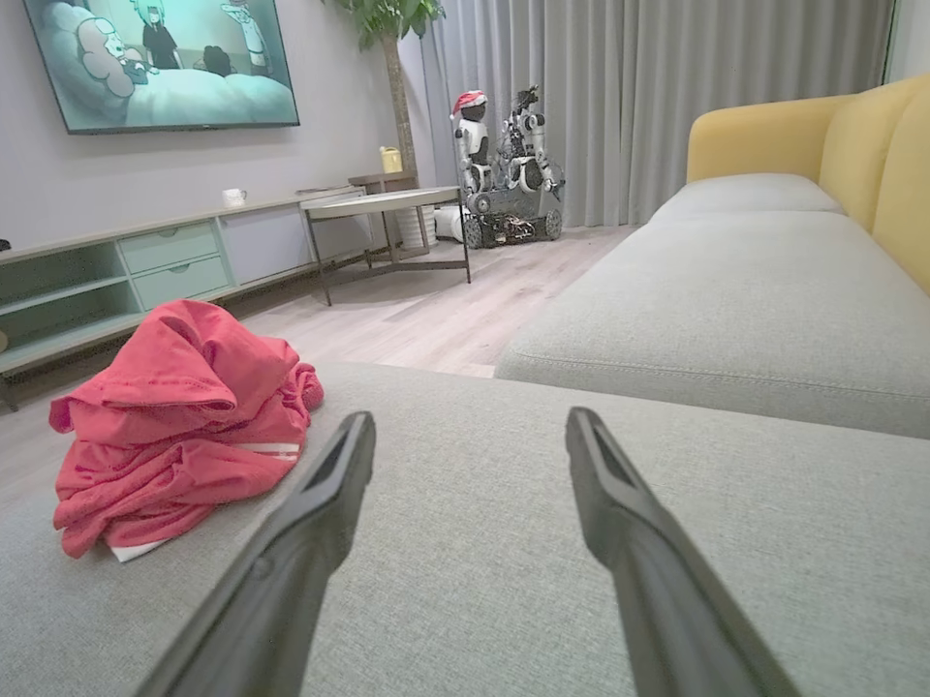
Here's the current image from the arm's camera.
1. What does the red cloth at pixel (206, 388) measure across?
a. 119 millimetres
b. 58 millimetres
a.
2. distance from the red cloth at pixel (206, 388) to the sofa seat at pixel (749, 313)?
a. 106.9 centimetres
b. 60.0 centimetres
b.
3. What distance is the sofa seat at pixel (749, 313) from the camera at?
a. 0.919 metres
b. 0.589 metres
b.
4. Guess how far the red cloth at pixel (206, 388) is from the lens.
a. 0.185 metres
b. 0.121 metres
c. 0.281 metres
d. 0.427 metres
c.
